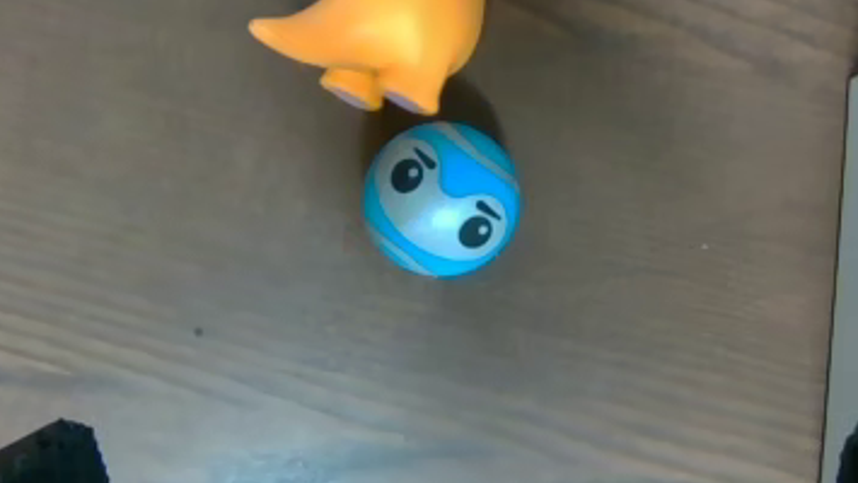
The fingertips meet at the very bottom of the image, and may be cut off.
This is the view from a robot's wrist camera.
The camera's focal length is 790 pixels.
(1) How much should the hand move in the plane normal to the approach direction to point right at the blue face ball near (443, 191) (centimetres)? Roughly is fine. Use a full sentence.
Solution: The sideways and vertical offset from the gripper's axis to the blue face ball near (443, 191) is 1 cm to the left and 5 cm down.
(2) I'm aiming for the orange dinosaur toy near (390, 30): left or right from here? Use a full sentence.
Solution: The orange dinosaur toy near (390, 30) lies to the gripper's left.
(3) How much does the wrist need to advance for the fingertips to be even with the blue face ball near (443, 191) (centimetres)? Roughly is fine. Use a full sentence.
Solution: For the fingertips to be even with the blue face ball near (443, 191), the arm must advance 17 cm.
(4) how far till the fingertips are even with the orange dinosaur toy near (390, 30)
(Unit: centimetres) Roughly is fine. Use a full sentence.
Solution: Measured along the approach axis, the fingertips are short of the orange dinosaur toy near (390, 30) by 21 cm.
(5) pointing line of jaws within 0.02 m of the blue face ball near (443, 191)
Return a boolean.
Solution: False
